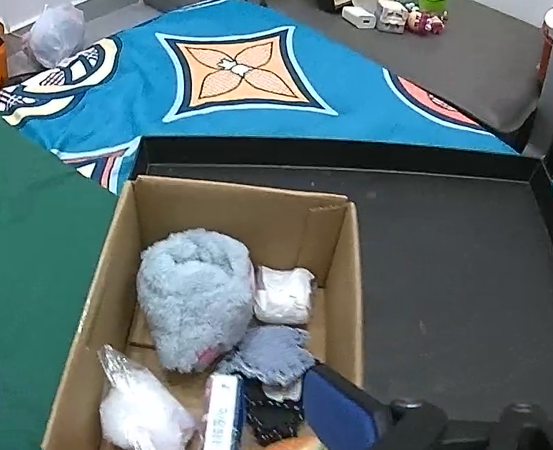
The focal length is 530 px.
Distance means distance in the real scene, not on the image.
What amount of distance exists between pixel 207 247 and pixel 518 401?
0.274 meters

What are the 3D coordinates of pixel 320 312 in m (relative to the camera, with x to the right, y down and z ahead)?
(0.034, 0.065, 0.398)

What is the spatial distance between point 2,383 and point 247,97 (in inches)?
15.79

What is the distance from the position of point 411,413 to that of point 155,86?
1.831 feet

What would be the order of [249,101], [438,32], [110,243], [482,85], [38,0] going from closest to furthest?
1. [110,243]
2. [249,101]
3. [482,85]
4. [438,32]
5. [38,0]

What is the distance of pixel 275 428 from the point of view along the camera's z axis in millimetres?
316

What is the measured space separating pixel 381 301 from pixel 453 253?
0.091 m

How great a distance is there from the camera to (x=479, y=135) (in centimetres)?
57.9

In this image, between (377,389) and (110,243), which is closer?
(110,243)

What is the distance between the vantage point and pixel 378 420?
10.2 centimetres

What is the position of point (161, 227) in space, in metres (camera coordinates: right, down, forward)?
(-0.082, 0.002, 0.373)

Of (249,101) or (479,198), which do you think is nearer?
(479,198)

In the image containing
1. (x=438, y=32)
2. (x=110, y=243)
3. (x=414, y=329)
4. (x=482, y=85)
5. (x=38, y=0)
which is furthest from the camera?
(x=38, y=0)

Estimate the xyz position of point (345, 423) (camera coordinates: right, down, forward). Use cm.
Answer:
(1.7, 4.4, 11.5)

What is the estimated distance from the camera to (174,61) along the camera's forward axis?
634mm

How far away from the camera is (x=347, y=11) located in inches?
32.08

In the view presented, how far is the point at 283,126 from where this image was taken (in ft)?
1.852

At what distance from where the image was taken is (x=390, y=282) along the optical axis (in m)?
0.437

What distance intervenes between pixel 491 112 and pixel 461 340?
37.7cm

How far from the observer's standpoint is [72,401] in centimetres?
25.2

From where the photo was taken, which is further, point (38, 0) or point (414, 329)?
point (38, 0)

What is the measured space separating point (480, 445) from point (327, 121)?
0.512 meters

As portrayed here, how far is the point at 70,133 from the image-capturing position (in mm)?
529
